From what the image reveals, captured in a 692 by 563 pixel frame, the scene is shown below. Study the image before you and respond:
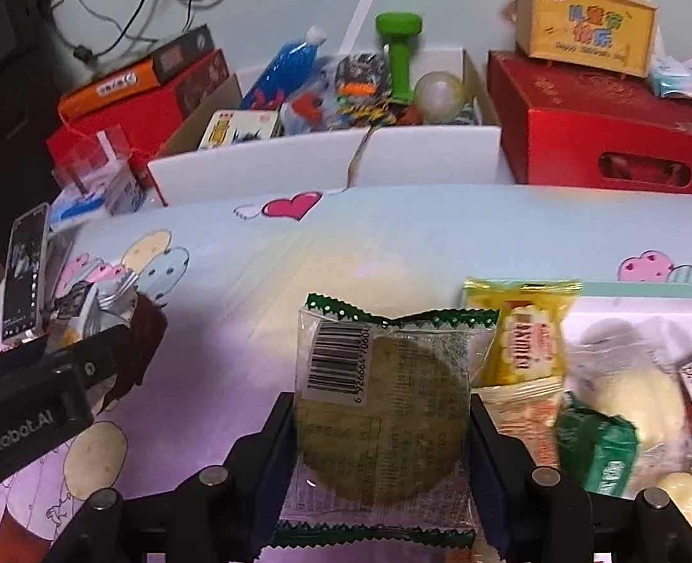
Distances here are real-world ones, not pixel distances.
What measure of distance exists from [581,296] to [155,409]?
0.305 meters

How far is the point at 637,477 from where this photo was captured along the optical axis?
128mm

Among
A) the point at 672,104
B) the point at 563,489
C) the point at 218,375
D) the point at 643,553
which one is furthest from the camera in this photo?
the point at 672,104

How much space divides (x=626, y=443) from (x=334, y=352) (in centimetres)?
13.0

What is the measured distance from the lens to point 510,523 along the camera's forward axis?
0.061 metres

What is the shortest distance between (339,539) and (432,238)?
248mm

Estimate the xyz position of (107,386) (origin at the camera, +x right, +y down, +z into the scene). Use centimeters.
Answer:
(-10.1, 4.2, 13.7)

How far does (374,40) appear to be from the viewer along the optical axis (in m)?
0.557

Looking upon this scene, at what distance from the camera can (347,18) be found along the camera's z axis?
0.534 metres

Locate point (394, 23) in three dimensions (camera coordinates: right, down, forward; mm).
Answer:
(63, -382, 481)

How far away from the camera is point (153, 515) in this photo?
0.066 meters

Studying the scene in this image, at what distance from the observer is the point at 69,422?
86 mm

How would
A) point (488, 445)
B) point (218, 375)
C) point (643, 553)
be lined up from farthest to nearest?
point (218, 375), point (488, 445), point (643, 553)

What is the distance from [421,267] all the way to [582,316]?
0.410 ft

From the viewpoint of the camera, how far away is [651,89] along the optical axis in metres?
0.393

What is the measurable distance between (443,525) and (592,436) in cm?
8.5

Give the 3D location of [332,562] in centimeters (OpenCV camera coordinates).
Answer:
(-1.0, 14.6, 16.5)

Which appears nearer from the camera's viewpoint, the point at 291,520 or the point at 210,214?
the point at 291,520

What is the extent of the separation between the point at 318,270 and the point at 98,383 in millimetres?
196

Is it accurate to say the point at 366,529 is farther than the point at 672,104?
No

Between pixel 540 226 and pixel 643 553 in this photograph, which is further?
pixel 540 226

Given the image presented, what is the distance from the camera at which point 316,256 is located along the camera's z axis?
1.025 feet

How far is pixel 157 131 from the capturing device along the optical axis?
1.655 feet
